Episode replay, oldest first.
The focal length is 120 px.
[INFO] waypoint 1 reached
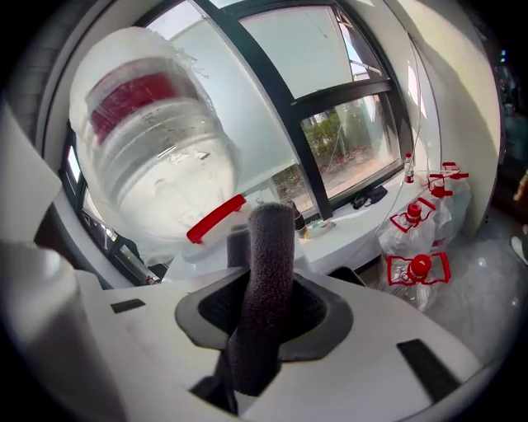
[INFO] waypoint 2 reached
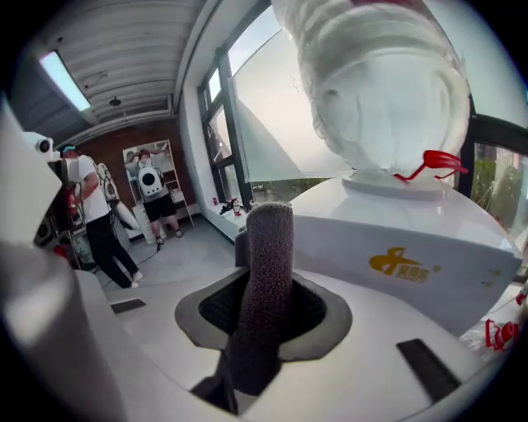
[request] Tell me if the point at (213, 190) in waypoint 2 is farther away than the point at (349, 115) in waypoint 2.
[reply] yes
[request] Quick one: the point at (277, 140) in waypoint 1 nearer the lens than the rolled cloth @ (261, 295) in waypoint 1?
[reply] no
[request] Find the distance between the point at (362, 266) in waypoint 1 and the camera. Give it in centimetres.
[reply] The camera is 65.3 cm from the point at (362, 266) in waypoint 1.
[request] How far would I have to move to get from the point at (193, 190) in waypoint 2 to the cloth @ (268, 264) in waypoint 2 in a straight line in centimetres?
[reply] About 327.2 cm.
